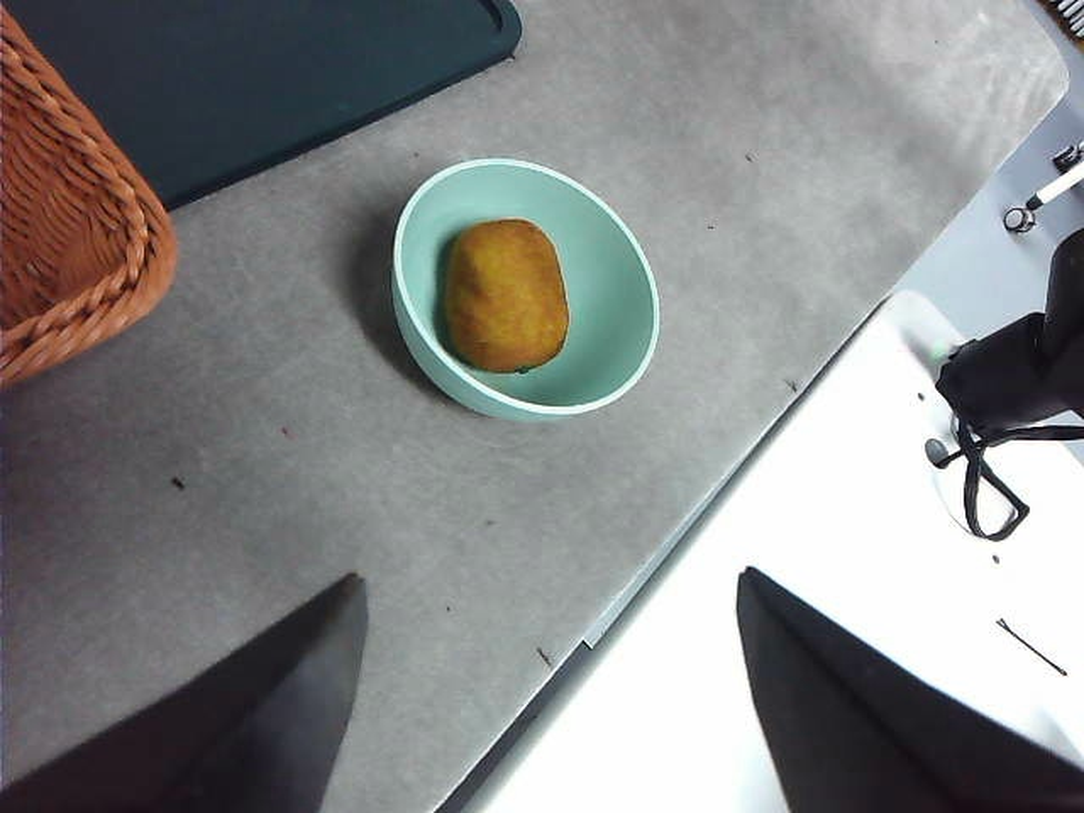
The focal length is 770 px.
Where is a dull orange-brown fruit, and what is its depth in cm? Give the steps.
Pixel: (503, 293)
Edge pixels: (505, 219), (505, 371)
Apparent span = 371 - 219 = 152 px
True span ≈ 6.8 cm
Distance = focal length * true span / apparent span = 770 * 6.8 / 152 = 34.4 cm
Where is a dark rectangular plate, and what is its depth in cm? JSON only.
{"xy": [254, 77], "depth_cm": 35.7}
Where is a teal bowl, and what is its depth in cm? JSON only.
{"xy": [624, 297], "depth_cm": 36.0}
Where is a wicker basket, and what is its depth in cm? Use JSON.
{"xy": [60, 221], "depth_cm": 26.8}
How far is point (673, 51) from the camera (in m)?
0.51
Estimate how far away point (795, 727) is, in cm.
9.9
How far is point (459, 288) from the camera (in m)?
0.33
